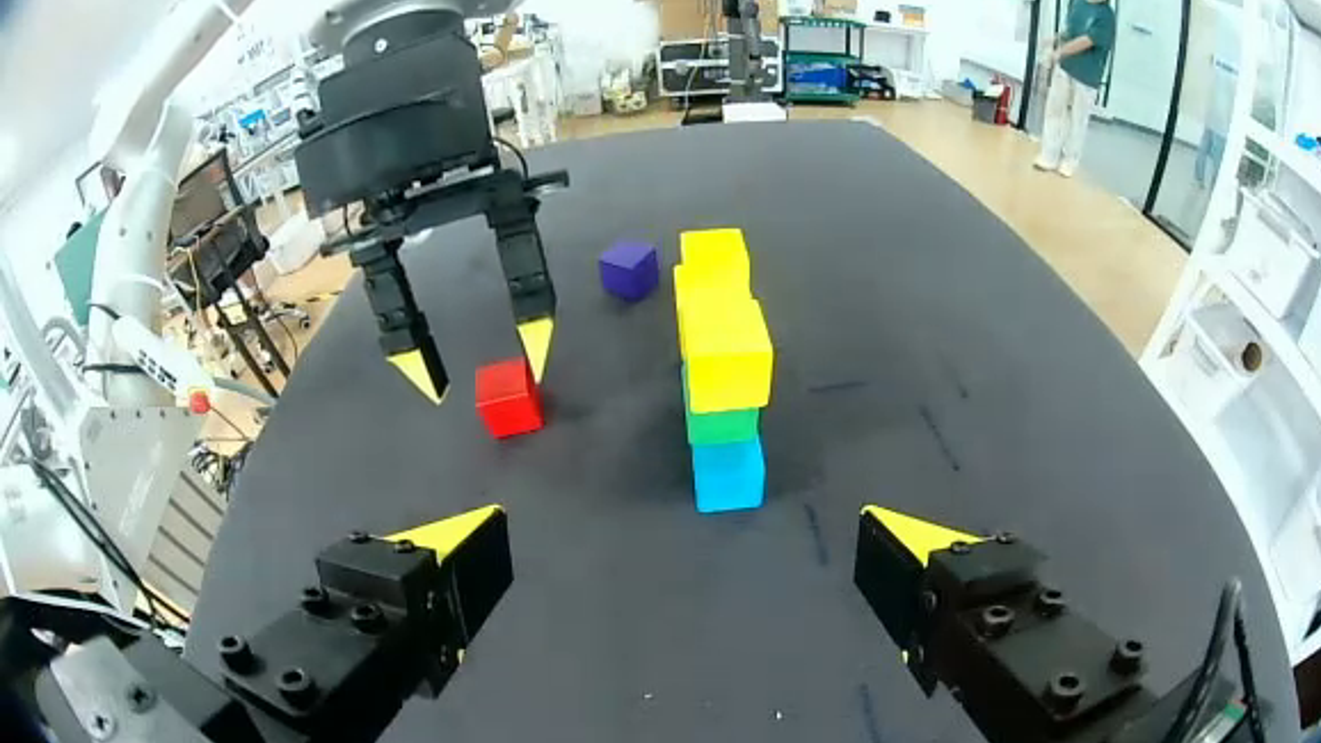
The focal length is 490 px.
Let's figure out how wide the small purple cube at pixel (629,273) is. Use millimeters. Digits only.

42

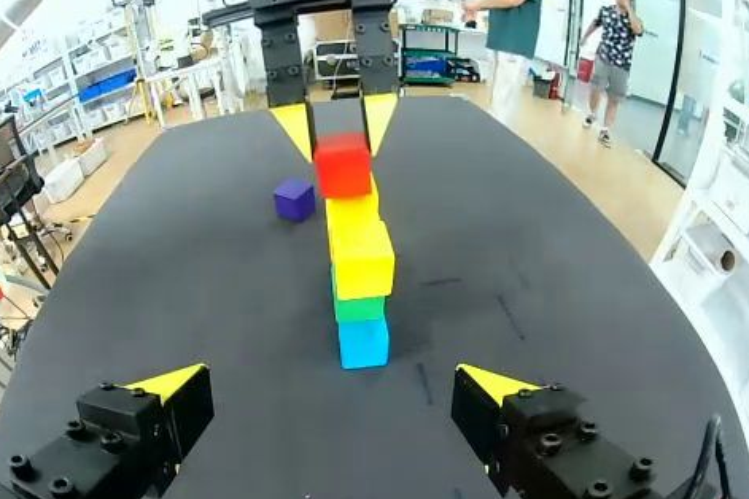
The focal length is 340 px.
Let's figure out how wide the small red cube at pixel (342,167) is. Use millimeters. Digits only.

31

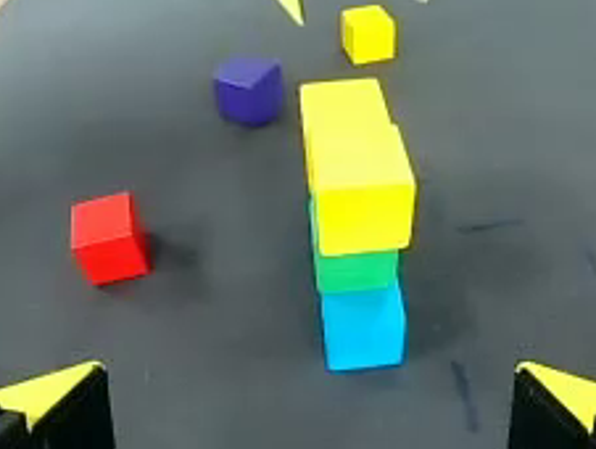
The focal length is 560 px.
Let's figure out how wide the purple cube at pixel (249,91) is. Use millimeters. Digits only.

42

